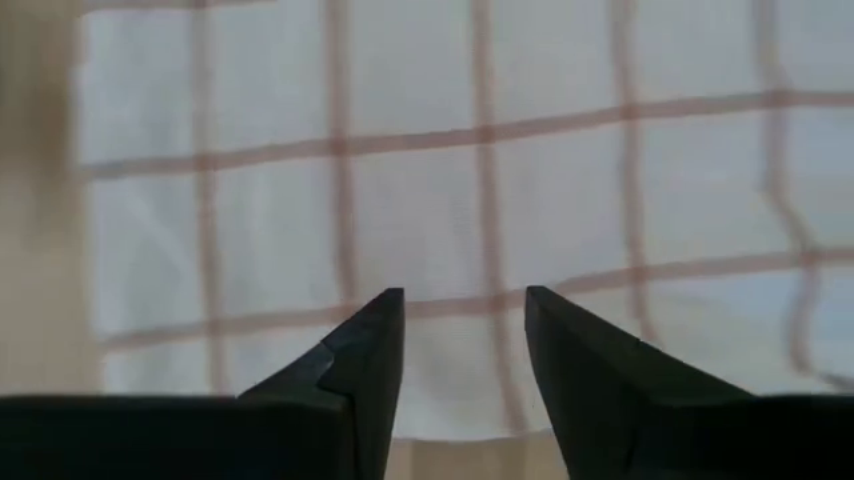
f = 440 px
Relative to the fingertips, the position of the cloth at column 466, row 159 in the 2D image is higher.
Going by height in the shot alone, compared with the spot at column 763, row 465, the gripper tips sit higher.
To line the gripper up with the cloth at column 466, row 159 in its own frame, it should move 0.5 cm to the right and 2.5 cm up.
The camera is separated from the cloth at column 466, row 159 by 17.4 cm.
